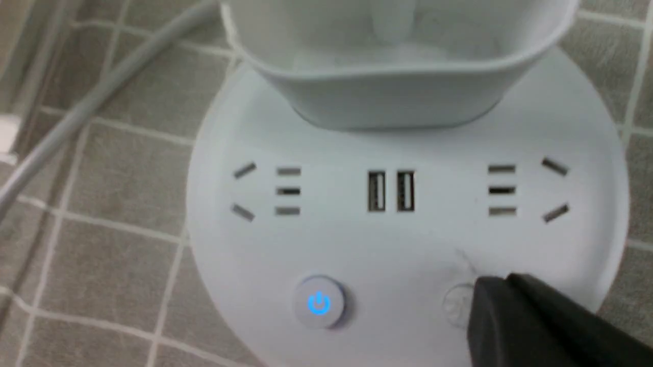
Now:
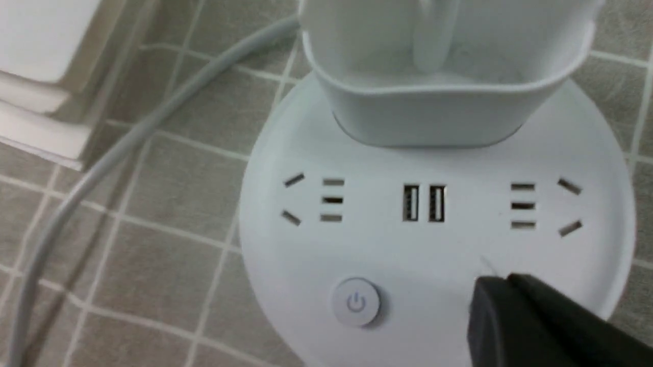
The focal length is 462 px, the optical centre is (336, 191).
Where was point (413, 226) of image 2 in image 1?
[380, 217]
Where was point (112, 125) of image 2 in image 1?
[46, 113]
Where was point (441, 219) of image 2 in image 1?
[410, 208]
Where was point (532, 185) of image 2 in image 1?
[513, 167]
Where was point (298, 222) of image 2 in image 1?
[251, 217]
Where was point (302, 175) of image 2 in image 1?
[253, 165]
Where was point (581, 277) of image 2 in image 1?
[566, 267]
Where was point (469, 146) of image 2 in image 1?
[440, 124]
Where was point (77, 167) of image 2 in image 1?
[12, 161]
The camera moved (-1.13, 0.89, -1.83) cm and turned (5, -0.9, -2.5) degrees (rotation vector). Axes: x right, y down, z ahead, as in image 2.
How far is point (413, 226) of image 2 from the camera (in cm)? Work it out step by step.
Match in image 1: (380, 217)
Lens distortion: small
Without the rotation = (380, 217) rotated by (-5, 0.9, 2.5) degrees = (386, 260)
Disparity in y = 260 - 226 = 34 px
Pixels from centre = 260 - 191 = 69 px
Depth = (focal length * move down - pixels from centre * move ahead) / disparity = (462 * 0.89 - 69 * (-1.83)) / 34 = (411.18 - (-126.27)) / 34 = 537.45 / 34 = 15.8 cm
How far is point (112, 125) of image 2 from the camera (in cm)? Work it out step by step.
Match in image 1: (46, 113)
Lens distortion: small
Without the rotation = (46, 113) rotated by (-5, 0.9, 2.5) degrees = (62, 142)
Disparity in x = 62 - 112 = -50 px
Pixels from centre = 62 - 336 = -274 px
Depth = (focal length * move right - pixels from centre * move ahead) / disparity = (462 * (-1.13) - (-274) * (-1.83)) / (-50) = (-522.06 - 501.42) / (-50) = -1023.48 / (-50) = 20.5 cm
